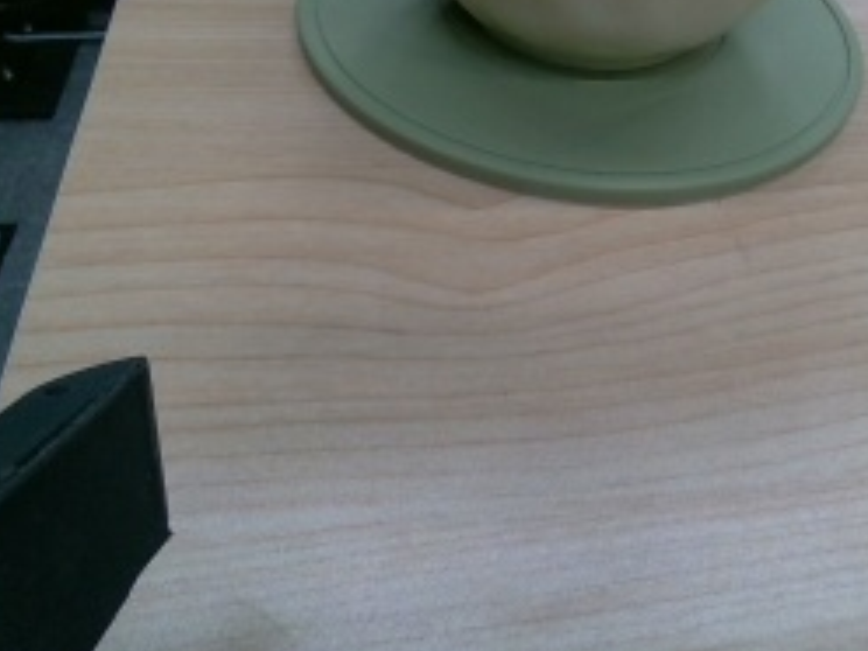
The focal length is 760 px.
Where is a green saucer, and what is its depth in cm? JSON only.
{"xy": [670, 134], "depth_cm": 18.3}
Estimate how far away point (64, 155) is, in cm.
109.2
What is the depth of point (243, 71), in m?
0.195
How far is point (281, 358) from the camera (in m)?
0.142
